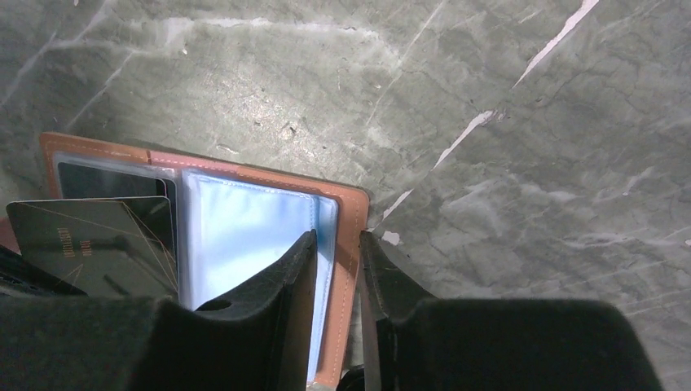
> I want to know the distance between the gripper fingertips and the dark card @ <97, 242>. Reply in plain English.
The dark card @ <97, 242> lies roughly 10 cm from the fingertips.
